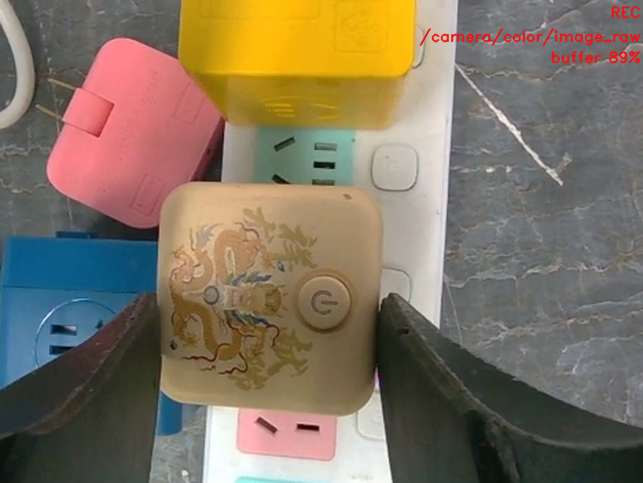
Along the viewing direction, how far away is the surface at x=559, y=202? around 23.5 centimeters
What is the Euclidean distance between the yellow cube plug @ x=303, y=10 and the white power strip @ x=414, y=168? around 7.5 centimeters
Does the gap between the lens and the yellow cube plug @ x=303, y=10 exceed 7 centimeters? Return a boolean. true
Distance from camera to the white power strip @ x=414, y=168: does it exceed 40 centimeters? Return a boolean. false
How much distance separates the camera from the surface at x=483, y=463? around 7.3 centimeters
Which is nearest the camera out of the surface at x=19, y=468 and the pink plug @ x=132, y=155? the surface at x=19, y=468
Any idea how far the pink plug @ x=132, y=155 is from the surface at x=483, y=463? around 18.1 centimeters
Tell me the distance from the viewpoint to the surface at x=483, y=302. around 23.5 centimeters
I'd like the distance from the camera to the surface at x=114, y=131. around 21.9 centimeters
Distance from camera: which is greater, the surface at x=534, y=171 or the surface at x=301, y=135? the surface at x=534, y=171
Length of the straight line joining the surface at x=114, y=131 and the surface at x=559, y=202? around 17.2 centimeters
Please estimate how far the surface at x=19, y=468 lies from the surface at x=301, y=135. around 15.8 centimeters
